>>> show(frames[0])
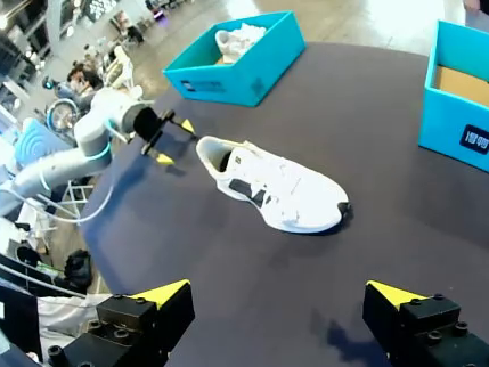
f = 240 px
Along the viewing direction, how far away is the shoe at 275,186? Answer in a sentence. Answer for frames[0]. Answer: The z-distance from the camera to the shoe at 275,186 is 37.9 cm.
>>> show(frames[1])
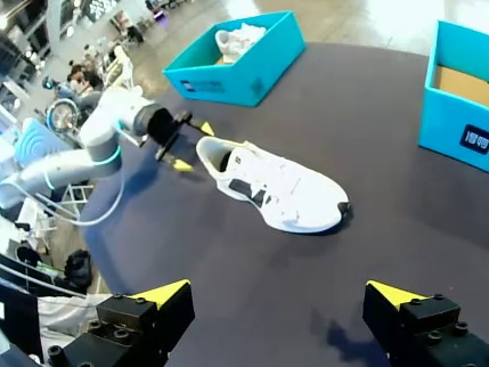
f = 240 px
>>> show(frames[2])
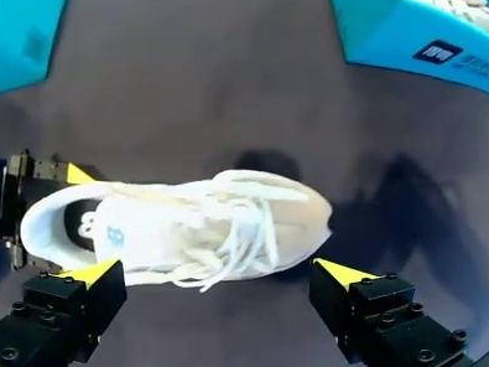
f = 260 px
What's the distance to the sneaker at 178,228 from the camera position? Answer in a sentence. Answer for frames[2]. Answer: The camera sees the sneaker at 178,228 at a depth of 19.4 cm.
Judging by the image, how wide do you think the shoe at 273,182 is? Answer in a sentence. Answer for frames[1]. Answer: To fit around the shoe at 273,182, the fingers should spread 10.2 cm.
